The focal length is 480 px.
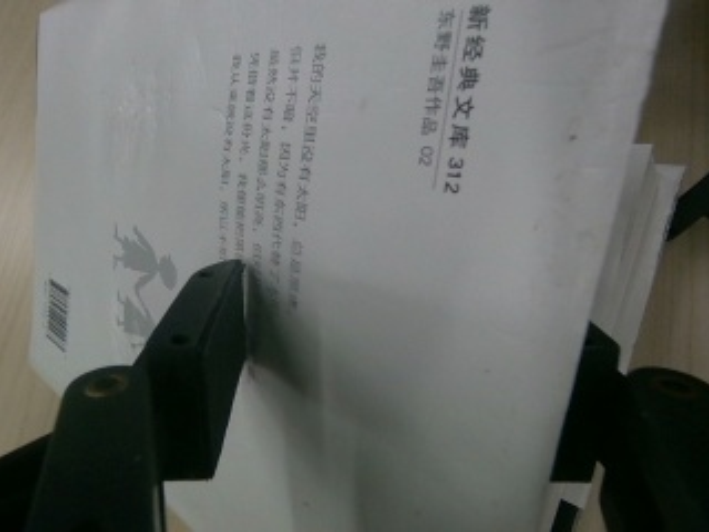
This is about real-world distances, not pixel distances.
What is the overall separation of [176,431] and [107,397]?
0.044 ft

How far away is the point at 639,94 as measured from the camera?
0.059 metres

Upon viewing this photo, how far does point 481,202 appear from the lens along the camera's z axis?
0.069 meters

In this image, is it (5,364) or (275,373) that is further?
(5,364)

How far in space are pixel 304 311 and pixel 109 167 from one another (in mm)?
116

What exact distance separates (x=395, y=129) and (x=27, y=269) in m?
0.279

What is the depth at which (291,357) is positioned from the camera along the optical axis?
3.79 inches

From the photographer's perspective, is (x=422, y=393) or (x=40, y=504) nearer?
(x=40, y=504)

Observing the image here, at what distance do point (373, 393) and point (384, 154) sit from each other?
0.131 feet

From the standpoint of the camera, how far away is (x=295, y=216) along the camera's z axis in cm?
9.1

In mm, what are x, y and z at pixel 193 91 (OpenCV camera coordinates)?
(-39, -42, 113)

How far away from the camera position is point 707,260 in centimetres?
17.8

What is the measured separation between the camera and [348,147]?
0.269 ft

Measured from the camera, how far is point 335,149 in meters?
0.084

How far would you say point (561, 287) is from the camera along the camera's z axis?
0.207 ft

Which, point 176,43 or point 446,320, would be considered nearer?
point 446,320

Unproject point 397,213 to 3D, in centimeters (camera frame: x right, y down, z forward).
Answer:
(0.7, -0.8, 7.7)

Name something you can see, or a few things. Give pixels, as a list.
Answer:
- page block [645, 220]
